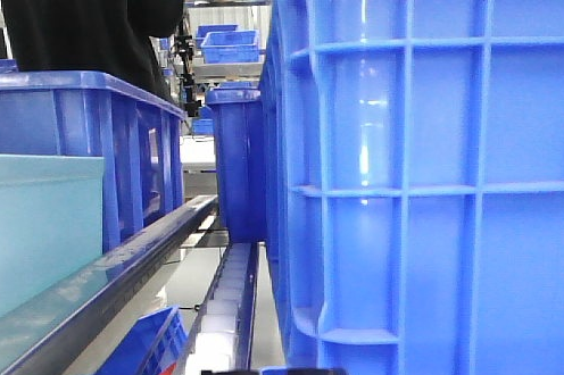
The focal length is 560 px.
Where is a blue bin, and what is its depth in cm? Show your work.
Pixel: (235, 105)
Edges: (232, 86), (250, 241)
Size in the image = √((250 − 232)² + (241 − 86)²) = 156 px
Physical size ≈ 18.2 cm
Distance from the camera = focal length × physical size / size in the image = 560 × 18.2 / 156 = 65.3 cm
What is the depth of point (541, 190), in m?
0.220
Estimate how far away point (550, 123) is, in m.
0.218
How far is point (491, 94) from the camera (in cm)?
21.2
